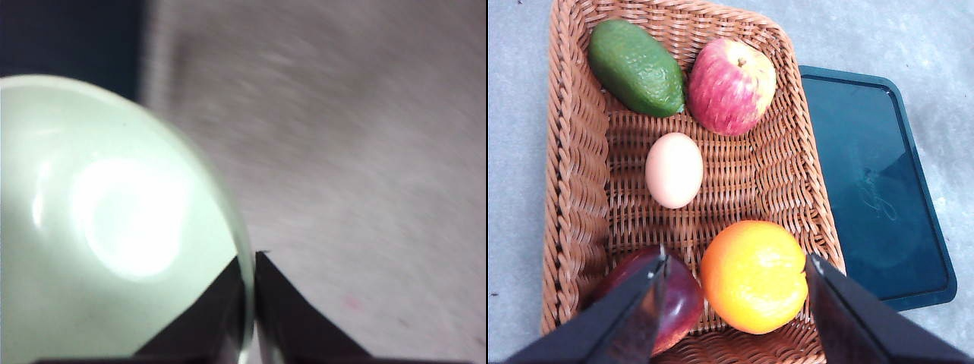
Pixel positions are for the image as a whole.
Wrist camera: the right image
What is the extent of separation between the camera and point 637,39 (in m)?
0.256

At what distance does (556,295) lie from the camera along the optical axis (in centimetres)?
18.6

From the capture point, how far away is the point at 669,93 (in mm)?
270

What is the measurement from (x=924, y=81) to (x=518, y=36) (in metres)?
0.487

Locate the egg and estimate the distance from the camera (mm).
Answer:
(675, 169), 250 mm

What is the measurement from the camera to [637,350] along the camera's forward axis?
0.096 meters

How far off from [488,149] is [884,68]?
1.485ft

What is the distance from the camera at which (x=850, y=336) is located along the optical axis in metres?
0.088

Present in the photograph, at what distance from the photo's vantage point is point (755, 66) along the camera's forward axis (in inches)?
10.74

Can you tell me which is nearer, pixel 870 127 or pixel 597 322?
pixel 597 322

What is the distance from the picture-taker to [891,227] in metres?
0.371

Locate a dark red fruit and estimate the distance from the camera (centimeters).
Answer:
[678, 299], 20.3 centimeters

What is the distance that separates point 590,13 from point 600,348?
265mm

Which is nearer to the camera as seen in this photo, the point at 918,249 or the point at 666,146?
the point at 666,146

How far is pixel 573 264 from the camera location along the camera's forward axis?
19.8cm

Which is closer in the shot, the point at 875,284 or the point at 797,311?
the point at 797,311

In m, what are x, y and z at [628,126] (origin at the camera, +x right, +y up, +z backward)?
(-0.094, 0.046, -0.290)

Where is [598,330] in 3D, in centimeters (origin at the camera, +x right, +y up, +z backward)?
(-3.2, -3.4, -7.9)

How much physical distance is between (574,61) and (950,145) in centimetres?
45.2

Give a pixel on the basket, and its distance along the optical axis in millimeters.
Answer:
(572, 190), 212 millimeters
